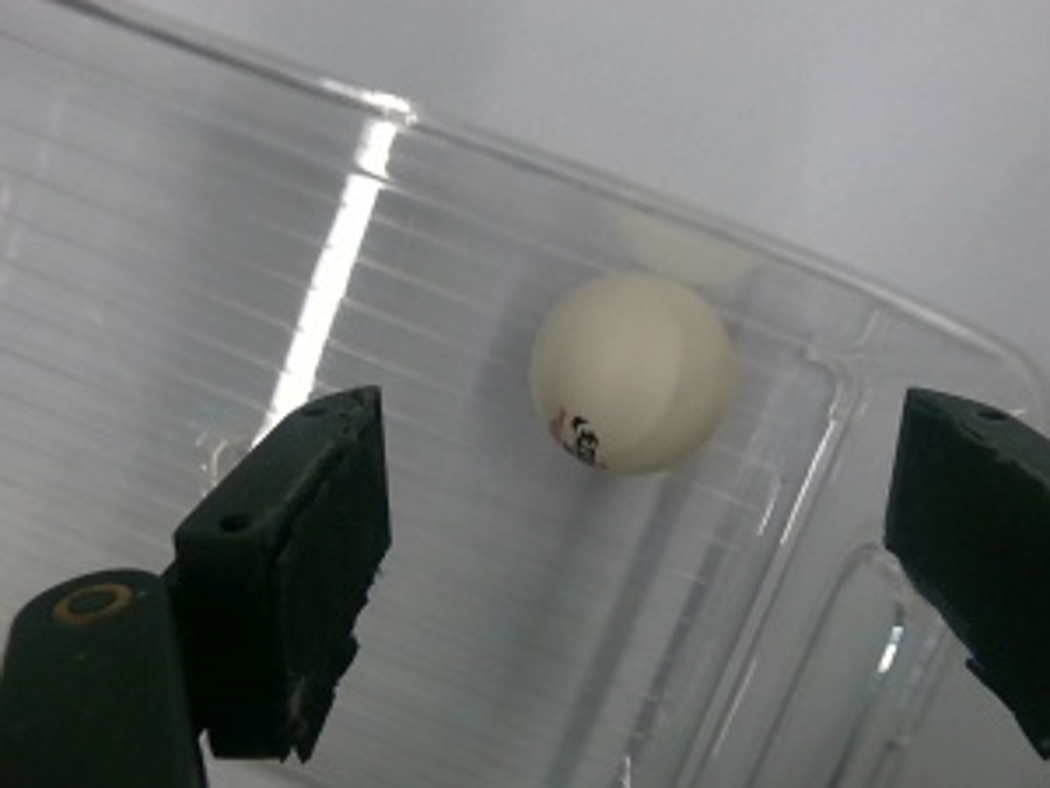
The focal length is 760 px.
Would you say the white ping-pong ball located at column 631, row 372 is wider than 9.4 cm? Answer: No.
